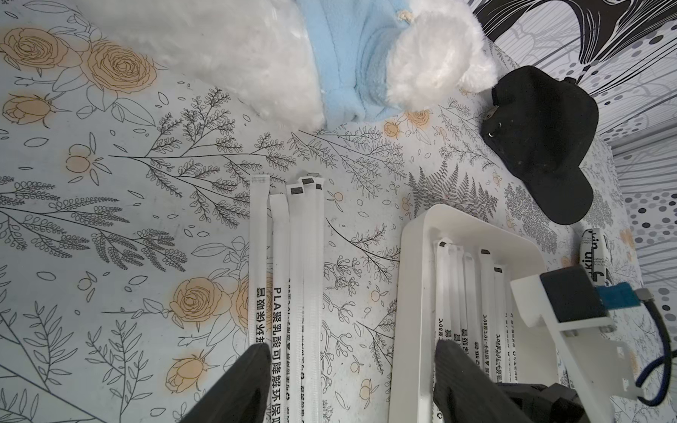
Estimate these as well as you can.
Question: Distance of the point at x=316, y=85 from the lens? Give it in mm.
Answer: 162 millimetres from the camera.

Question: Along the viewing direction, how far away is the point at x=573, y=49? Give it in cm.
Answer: Roughly 44.5 centimetres.

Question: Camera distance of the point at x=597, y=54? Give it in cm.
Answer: Looks like 44.6 centimetres.

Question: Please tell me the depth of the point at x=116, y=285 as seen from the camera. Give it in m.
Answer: 0.154 metres, roughly.

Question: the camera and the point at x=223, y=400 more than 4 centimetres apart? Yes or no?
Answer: yes

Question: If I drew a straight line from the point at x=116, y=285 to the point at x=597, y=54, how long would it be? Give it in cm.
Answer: They're about 74.1 centimetres apart.

